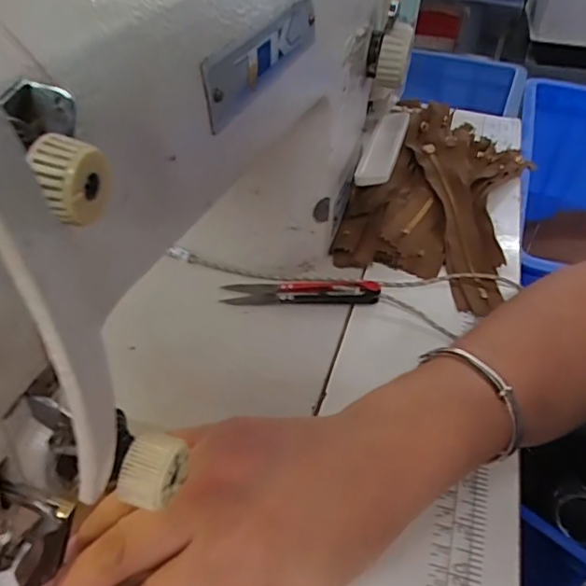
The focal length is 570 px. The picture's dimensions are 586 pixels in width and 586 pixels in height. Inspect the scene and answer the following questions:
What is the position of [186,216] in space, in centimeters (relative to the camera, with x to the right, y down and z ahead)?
(-3.3, -2.4, 17.7)

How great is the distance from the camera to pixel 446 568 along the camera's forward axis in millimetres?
263

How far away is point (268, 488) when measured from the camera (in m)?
0.215

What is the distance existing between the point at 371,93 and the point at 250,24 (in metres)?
0.267

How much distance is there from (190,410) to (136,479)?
7.17 inches

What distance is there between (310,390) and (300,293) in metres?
0.078

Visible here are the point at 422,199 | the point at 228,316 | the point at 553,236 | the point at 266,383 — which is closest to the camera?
the point at 266,383

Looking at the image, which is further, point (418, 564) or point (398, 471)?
point (418, 564)

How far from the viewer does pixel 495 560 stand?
26.8 centimetres

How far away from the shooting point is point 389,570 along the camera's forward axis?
26.1 centimetres

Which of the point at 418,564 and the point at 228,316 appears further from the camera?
the point at 228,316

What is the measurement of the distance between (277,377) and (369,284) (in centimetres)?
10.0

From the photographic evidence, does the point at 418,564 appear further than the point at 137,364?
No

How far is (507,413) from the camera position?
267 mm

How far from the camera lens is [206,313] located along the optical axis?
1.246ft

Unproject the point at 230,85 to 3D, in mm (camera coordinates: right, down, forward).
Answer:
(-21, -71, 194)

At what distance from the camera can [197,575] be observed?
8.02 inches

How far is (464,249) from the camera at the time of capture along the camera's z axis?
16.94 inches

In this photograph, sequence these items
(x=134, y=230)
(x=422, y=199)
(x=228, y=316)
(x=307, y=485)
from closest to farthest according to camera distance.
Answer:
(x=134, y=230), (x=307, y=485), (x=228, y=316), (x=422, y=199)

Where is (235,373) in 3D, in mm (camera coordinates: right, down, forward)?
(-35, 49, 349)

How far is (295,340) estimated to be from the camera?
365 mm

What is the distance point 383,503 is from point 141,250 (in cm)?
14.1

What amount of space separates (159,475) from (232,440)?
0.290 ft
